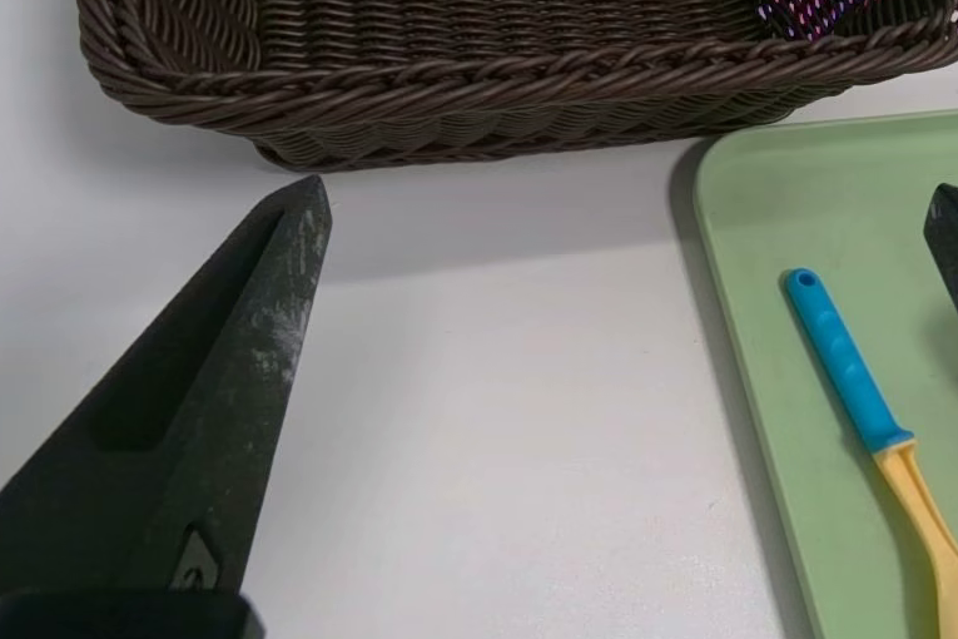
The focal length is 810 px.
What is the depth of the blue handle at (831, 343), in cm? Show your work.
Real size ≈ 7.5 cm
Endpoints: (789, 272), (891, 444)
Apparent size = sqrt((891 - 789)^2 + (444 - 272)^2) = 200 px
Depth = focal length * real size / apparent size = 810 * 7.5 / 200 = 30.4 cm
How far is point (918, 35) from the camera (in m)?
0.275
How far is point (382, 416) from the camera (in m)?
0.293
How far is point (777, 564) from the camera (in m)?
0.286
